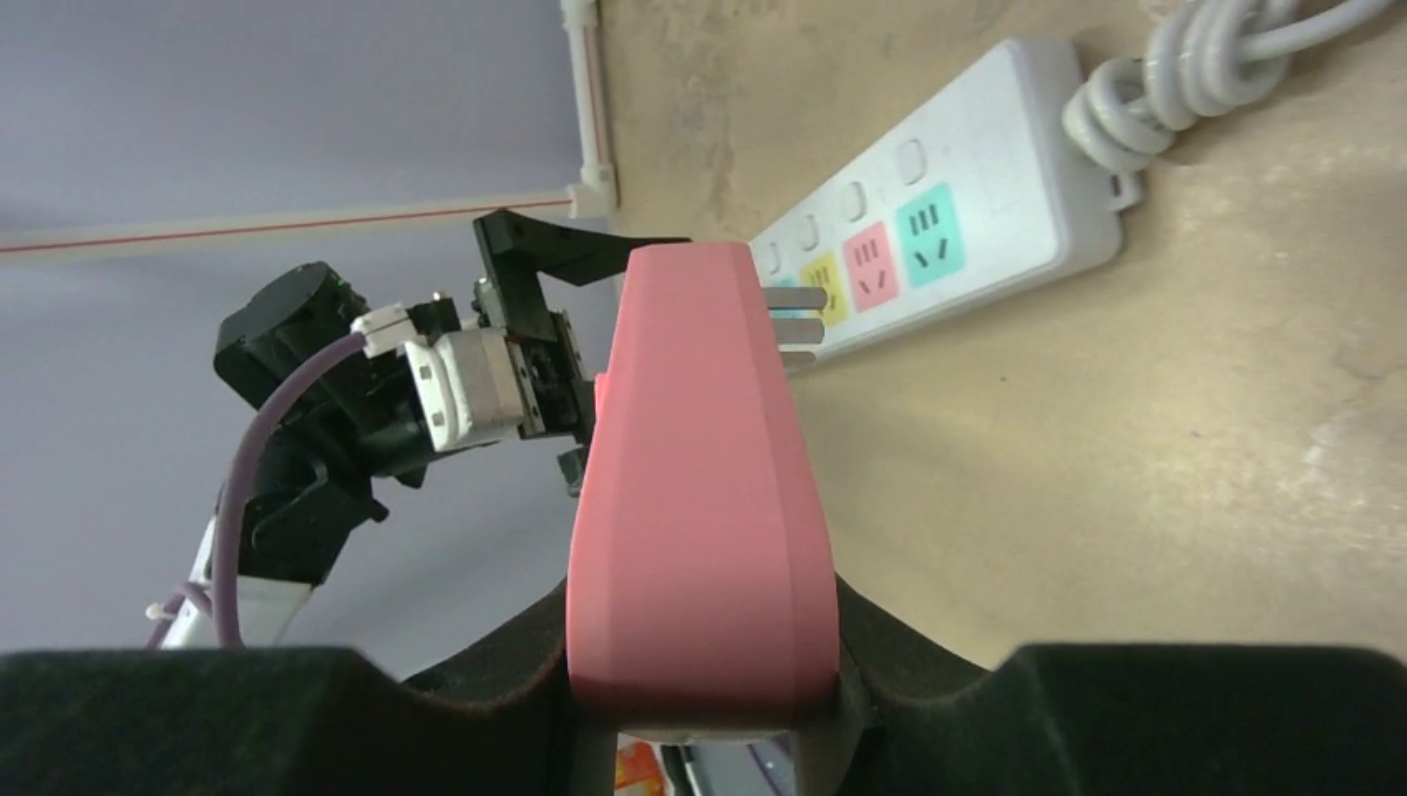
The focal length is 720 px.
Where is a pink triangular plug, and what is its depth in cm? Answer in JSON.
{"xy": [697, 481], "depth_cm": 9.9}
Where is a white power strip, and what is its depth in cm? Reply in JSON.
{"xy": [979, 183], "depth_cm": 25.5}
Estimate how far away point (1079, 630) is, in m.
0.291
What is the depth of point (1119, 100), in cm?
21.8
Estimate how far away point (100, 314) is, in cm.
63.2
